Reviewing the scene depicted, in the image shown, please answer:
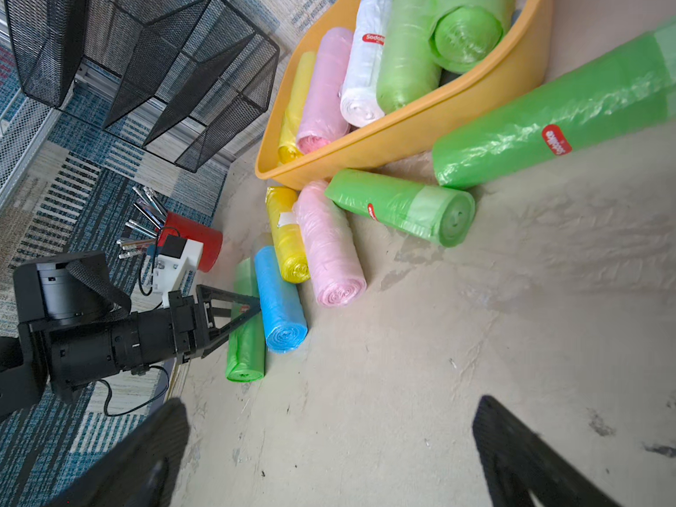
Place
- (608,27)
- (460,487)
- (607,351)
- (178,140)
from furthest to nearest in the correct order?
(178,140)
(608,27)
(460,487)
(607,351)

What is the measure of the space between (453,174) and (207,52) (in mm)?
556

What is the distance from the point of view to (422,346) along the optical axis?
23.6cm

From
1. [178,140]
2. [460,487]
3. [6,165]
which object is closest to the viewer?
[460,487]

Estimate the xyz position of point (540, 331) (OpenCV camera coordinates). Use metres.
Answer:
(0.123, 0.044, 0.186)

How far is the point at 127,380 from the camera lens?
653 millimetres

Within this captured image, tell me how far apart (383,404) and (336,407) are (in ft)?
0.176

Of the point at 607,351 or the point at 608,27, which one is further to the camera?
the point at 608,27

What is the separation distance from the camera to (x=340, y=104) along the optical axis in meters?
0.281

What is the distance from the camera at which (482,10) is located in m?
0.184

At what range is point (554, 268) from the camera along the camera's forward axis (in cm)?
19.2

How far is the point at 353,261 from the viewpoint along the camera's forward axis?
0.292 m

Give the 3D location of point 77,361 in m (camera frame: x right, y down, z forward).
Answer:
(-0.251, 0.097, 0.277)

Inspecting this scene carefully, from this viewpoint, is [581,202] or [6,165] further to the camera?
[6,165]

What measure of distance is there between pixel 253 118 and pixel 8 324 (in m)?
0.581

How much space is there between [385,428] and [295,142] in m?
0.270

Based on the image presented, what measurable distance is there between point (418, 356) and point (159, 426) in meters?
0.194

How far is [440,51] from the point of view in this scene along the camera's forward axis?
0.220m

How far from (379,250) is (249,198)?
0.396 m

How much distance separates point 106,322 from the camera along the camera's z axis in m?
0.296

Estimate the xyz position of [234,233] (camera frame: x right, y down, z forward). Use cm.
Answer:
(-21.6, -4.0, 60.7)

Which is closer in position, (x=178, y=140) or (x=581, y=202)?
(x=581, y=202)

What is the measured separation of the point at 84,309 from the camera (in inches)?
10.86
